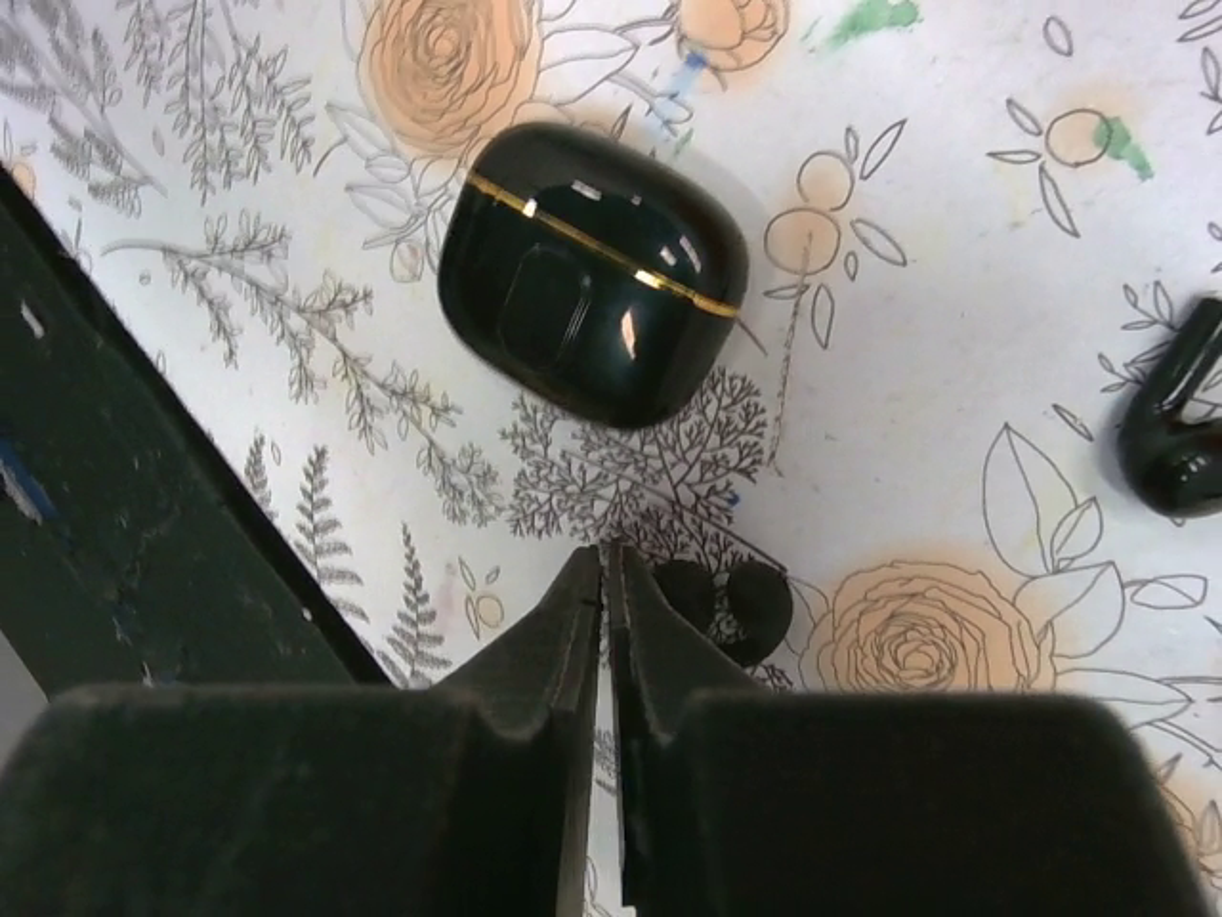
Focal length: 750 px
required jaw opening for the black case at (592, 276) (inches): 2.0
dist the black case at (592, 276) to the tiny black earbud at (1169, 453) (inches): 3.5
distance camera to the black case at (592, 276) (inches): 4.7
